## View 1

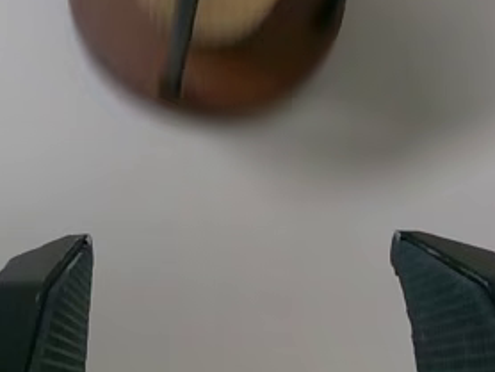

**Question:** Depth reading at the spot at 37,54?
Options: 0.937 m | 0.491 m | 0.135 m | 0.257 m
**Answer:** 0.257 m

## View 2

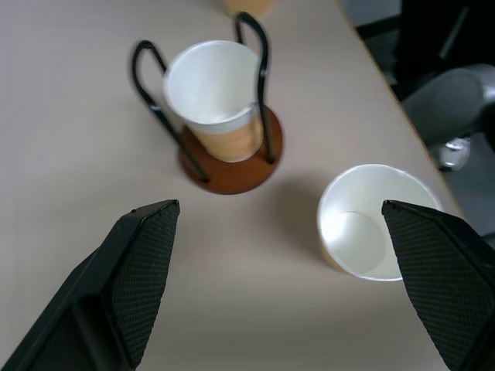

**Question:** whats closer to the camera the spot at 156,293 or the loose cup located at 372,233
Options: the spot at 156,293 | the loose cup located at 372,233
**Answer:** the spot at 156,293

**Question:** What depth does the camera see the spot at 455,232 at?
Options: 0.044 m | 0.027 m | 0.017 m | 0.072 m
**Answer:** 0.072 m

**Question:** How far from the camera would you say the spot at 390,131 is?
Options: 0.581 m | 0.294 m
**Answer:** 0.294 m

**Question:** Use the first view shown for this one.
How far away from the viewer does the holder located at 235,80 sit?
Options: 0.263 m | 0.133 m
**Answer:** 0.263 m

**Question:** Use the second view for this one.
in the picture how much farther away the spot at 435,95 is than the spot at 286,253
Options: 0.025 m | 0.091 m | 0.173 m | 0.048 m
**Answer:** 0.173 m

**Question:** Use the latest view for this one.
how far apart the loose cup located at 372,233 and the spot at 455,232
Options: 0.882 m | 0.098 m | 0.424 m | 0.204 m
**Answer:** 0.204 m

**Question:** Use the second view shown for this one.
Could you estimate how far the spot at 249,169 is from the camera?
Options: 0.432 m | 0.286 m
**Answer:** 0.286 m

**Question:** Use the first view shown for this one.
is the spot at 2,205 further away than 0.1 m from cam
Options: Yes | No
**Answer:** Yes

